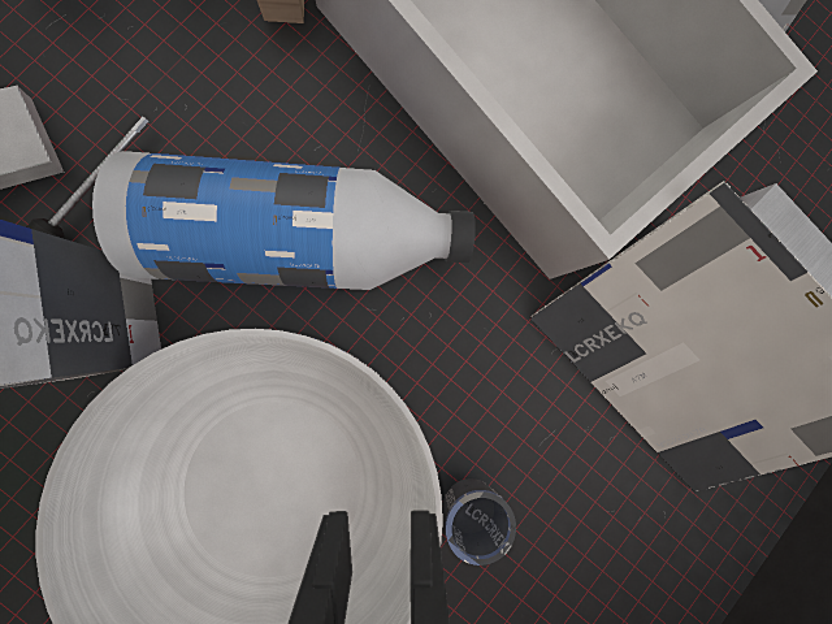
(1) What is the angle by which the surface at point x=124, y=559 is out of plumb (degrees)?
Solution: 46
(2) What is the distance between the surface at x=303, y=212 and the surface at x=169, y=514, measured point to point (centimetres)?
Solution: 19.8
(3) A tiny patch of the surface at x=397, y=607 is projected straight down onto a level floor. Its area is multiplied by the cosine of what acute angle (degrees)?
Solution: 72
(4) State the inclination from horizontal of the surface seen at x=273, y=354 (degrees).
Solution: 48
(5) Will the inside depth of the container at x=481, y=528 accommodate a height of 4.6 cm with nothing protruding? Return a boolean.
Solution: False
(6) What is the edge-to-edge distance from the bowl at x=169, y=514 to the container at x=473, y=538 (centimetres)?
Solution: 1.1
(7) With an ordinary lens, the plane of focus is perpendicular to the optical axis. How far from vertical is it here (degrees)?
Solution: 84
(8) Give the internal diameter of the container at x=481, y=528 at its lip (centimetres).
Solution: 3.5
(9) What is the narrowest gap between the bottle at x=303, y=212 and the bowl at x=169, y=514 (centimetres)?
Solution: 2.7
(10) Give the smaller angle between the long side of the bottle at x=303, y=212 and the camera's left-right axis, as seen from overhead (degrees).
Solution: 2
